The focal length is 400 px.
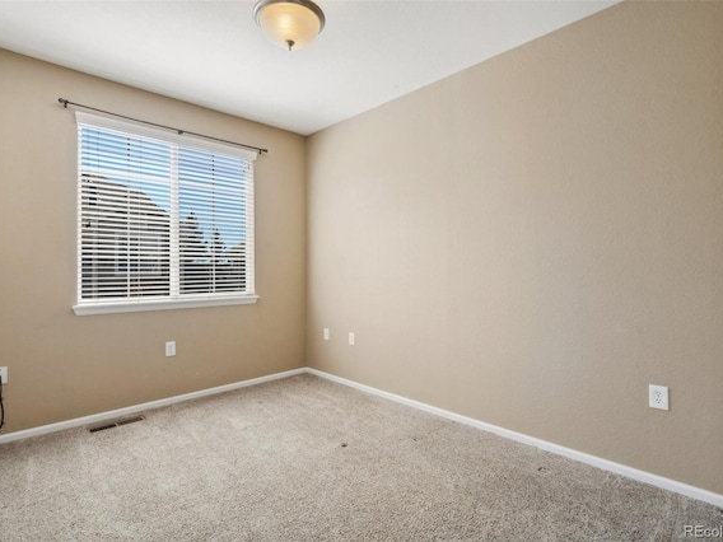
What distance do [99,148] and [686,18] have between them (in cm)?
369

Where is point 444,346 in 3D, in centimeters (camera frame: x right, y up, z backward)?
(63, -58, -308)

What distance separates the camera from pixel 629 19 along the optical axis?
85.1 inches

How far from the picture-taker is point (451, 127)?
301 cm

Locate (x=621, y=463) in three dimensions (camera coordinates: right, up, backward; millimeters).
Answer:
(1410, -1045, -2201)

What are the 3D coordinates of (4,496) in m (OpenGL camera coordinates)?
(-1.77, -1.12, -1.99)

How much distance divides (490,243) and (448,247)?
0.35 metres

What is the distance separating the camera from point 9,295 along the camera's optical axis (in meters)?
2.63

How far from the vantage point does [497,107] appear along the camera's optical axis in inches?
108

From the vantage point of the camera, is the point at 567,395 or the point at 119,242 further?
the point at 119,242

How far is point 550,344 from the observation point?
249 cm

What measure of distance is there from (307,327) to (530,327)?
2.43 meters

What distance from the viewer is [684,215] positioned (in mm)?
2009

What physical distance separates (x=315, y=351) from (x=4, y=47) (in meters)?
3.36

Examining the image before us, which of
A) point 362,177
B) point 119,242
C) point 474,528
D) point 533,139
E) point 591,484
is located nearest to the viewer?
point 474,528

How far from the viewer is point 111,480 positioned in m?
2.15

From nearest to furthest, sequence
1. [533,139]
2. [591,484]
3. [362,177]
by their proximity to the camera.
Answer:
[591,484]
[533,139]
[362,177]

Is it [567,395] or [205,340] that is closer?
[567,395]

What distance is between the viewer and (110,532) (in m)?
1.73

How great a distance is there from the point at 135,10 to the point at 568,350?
10.3ft

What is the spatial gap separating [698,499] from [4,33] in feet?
15.1

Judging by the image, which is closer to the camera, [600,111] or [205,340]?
[600,111]

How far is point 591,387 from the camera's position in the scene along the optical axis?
2.32m
